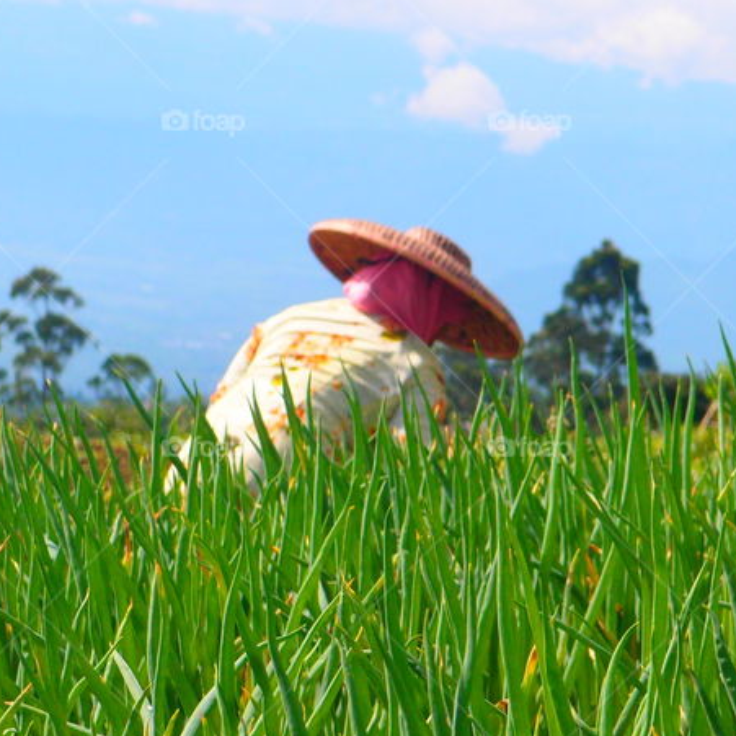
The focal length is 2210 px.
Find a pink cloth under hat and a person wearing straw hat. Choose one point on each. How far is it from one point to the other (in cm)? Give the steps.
Pink cloth under hat: pixel (408, 297), depth ≈ 437.0 cm
Person wearing straw hat: pixel (358, 343), depth ≈ 425.3 cm
Difference in the image plane ≈ 13.5 cm
Depth difference = 437.0 − 425.3 = 11.7 cm
Distance = √(difference in the image plane² + depth difference²) = √(13.5² + 11.7²) = 17.9 cm
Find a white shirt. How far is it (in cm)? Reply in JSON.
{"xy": [322, 381], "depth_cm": 416.4}
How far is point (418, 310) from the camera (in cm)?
438.2
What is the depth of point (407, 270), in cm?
439.7
